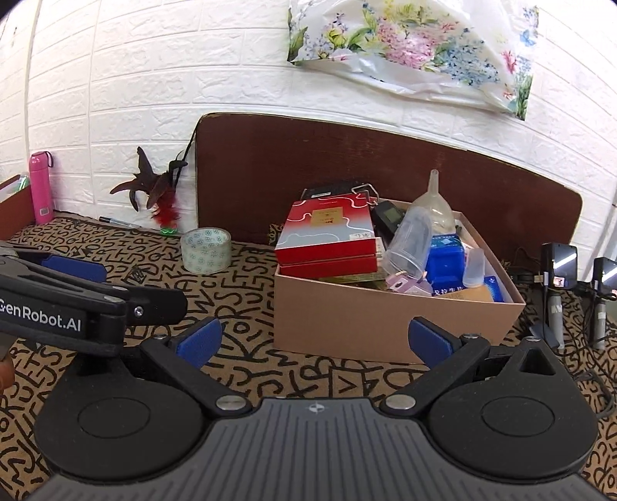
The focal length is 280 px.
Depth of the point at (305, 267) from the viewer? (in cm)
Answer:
It's roughly 29.1 centimeters from the lens.
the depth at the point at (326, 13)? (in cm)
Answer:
Its depth is about 32.3 centimeters.
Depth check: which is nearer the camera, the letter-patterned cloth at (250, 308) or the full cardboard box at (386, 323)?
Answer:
The full cardboard box sits closer.
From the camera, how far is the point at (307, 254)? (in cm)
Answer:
That's 28.3 centimeters.
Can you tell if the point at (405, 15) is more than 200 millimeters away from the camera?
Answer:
Yes.
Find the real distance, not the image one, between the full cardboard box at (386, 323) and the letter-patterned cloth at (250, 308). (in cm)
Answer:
Somewhere around 19.5 centimeters.
